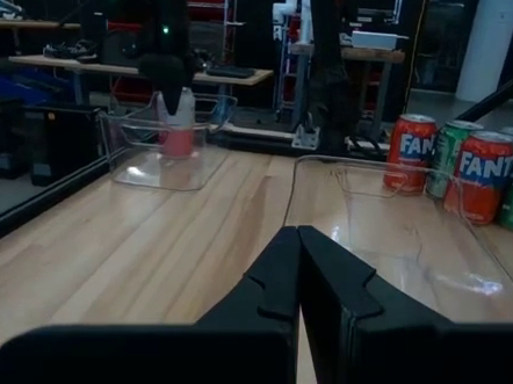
Q1. Estimate the physical length of the red can @ [486, 153] from the picture. Spell it out.
A1. twelve centimetres

